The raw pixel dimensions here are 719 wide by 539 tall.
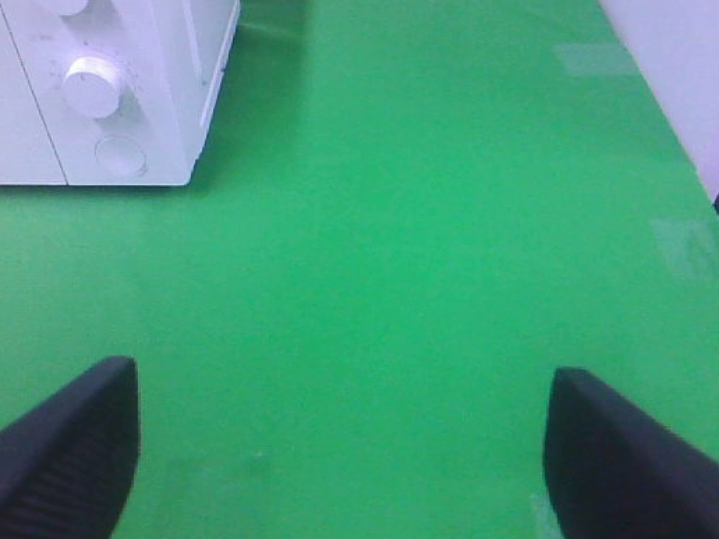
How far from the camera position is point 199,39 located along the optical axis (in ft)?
1.70

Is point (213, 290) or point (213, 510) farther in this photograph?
point (213, 290)

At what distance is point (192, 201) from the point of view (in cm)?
51.9

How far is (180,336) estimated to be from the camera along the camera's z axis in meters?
0.44

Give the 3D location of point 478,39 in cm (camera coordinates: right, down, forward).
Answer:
(11.5, -22.2, 66.5)

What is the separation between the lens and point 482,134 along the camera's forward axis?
22.28 inches

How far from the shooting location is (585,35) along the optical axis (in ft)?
2.19

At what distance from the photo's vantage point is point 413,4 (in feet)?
2.34

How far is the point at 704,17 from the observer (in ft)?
1.85

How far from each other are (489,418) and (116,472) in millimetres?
309

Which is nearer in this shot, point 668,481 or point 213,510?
point 668,481

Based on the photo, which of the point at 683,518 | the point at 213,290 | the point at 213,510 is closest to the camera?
the point at 683,518

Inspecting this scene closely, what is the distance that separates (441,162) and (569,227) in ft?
0.37

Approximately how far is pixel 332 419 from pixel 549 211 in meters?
0.23

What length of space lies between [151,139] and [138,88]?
4.3 cm

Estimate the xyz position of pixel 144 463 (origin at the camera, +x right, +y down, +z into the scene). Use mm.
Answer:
(-115, 103, 381)

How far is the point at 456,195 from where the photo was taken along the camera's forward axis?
0.52 meters

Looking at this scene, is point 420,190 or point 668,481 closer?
point 668,481

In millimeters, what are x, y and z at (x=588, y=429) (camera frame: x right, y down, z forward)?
(34, 24, 107)

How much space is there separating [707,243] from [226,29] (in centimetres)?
43.2

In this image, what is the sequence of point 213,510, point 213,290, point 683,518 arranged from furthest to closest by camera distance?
point 213,290 → point 213,510 → point 683,518

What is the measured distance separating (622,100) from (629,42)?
125mm

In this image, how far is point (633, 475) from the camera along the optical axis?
0.10m
